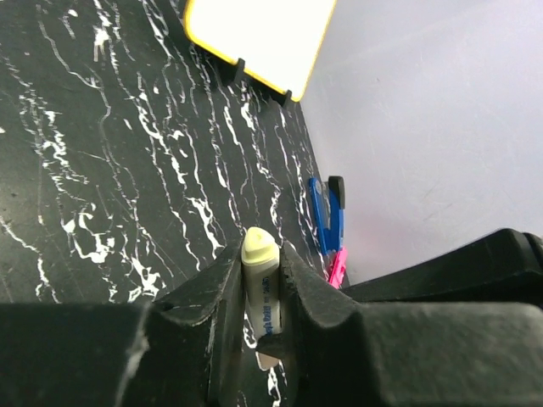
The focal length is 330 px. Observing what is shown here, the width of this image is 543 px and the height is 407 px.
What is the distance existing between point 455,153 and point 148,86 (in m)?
0.561

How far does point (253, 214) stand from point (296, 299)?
1.204ft

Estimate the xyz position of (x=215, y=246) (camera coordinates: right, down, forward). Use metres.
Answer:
(-0.055, 0.045, 0.369)

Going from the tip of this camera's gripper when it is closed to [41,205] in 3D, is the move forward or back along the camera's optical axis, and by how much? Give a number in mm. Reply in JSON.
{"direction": "forward", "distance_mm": 71}

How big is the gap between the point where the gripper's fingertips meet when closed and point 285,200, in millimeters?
394

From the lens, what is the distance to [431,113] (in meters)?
0.624

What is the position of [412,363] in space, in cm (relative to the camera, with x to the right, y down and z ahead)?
(1.4, 1.5, 3.0)

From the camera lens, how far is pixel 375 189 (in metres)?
0.706

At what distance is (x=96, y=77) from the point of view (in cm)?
27.6

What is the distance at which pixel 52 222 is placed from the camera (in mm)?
225

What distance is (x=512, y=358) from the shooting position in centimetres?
3.1

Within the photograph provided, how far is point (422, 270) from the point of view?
0.154 m

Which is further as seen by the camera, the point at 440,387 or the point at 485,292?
the point at 485,292

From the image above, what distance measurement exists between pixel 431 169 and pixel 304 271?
63.6 cm

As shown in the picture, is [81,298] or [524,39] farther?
[524,39]

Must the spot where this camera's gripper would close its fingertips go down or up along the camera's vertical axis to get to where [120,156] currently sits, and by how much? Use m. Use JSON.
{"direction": "up", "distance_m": 0.061}

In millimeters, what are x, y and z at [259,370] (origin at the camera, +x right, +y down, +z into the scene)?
(-7, 197, 396)

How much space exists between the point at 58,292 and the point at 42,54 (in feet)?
0.562

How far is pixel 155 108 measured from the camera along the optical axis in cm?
32.9

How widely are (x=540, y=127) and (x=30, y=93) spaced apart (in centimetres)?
71.5

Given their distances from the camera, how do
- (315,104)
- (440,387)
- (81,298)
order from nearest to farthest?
(440,387)
(81,298)
(315,104)

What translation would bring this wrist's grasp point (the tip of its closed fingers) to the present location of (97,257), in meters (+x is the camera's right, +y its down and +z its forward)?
(-0.124, 0.020, 0.099)

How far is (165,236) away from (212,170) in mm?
113

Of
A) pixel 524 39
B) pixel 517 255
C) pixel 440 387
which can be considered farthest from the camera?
pixel 524 39

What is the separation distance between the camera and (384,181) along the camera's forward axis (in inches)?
27.29

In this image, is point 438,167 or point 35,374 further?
point 438,167

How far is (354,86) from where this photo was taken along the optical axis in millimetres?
673
